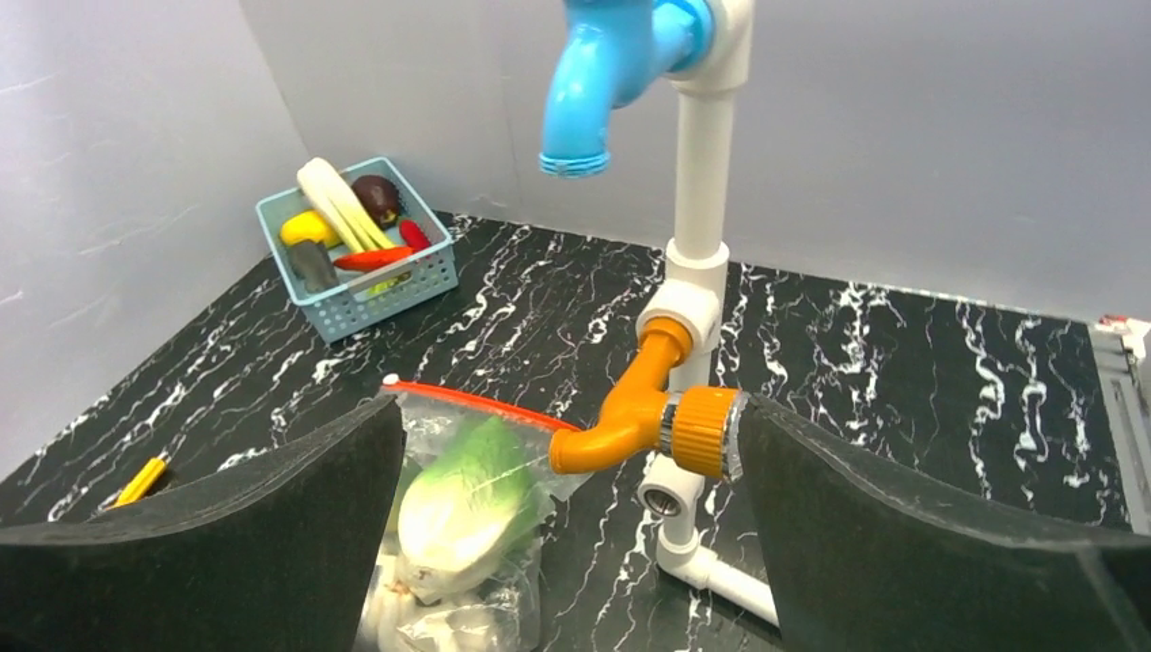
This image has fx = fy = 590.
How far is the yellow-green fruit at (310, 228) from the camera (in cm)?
87.4
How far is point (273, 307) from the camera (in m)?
0.836
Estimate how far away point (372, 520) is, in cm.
12.5
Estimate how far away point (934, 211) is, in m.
0.669
